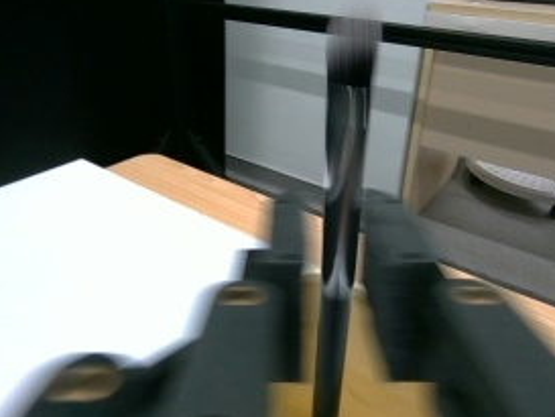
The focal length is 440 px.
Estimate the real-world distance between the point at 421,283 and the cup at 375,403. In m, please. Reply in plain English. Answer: As the crow flies, the point at 421,283 to the cup at 375,403 is 0.14 meters.
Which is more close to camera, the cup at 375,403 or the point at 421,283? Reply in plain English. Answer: In this photo, of the cup at 375,403 and the point at 421,283, the one closer to the camera is the point at 421,283.
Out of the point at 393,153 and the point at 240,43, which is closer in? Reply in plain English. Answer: Of the point at 393,153 and the point at 240,43, the lower depth value goes to the point at 393,153.
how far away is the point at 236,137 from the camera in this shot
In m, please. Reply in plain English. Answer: The camera's distance to the point at 236,137 comes out to 1.85 meters.
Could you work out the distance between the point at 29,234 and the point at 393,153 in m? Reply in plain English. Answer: The distance from the point at 29,234 to the point at 393,153 is 1.19 meters.
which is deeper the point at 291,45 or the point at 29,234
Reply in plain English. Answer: Comparing the point at 29,234 and the point at 291,45, the more distant object is the point at 291,45.
